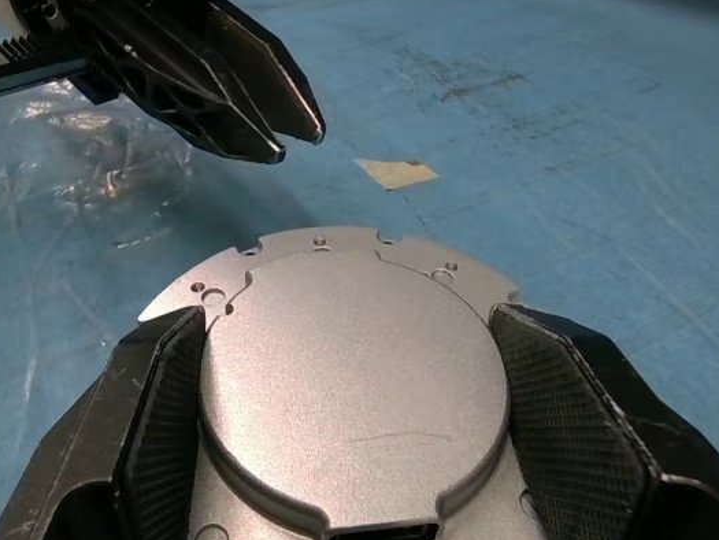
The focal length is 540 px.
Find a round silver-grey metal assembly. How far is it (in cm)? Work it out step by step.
Position in the image: (355, 394)
Edge pixels: (202, 449), (507, 403)
Size in the image = √((507 - 202)² + (449 - 403)²) = 308 px
True size ≈ 4.9 cm
Depth = focal length × true size / size in the image = 540 × 4.9 / 308 = 8.6 cm
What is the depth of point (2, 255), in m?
0.19
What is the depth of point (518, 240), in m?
0.19
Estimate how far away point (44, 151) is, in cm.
25.1
